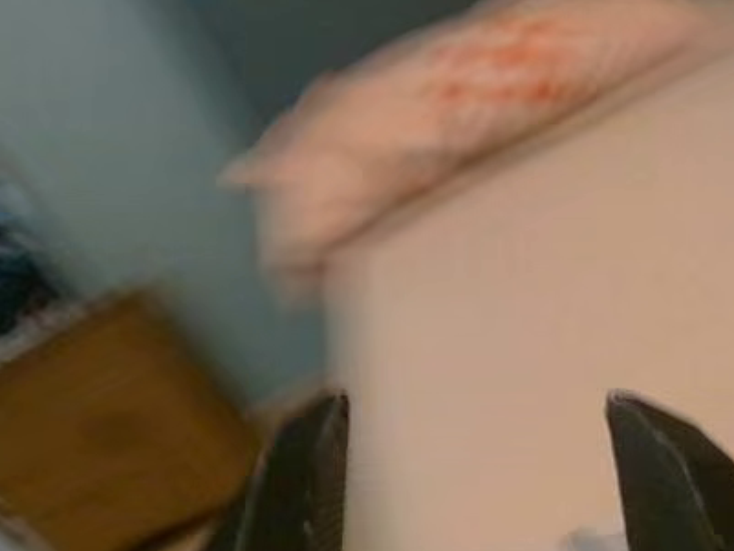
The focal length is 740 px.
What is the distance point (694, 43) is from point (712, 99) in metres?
0.233

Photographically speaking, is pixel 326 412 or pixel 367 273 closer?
pixel 326 412

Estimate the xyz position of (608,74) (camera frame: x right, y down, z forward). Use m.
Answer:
(0.278, -0.230, 0.858)

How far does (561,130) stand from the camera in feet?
2.735

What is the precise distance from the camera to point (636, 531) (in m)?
0.096

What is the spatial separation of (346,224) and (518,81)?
0.256 meters

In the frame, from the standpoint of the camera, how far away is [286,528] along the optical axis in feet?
0.254

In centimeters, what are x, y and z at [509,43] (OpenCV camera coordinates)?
(17.2, -27.6, 90.3)

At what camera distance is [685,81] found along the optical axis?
769 millimetres

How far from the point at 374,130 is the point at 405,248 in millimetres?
212

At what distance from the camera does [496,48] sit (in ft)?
2.955

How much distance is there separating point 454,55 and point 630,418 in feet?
2.872

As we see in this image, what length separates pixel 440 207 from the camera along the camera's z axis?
0.794 m

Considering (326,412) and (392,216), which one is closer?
(326,412)

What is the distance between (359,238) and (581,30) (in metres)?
0.359

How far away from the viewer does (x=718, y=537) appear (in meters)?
0.073

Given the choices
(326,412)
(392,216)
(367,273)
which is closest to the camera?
(326,412)

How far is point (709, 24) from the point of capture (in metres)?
0.957

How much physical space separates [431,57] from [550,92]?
0.172 metres

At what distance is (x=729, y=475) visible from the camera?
8.4cm

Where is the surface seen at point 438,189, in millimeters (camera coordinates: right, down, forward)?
(85, -99, 881)

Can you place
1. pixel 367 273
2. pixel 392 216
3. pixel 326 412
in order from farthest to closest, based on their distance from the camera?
pixel 392 216 → pixel 367 273 → pixel 326 412
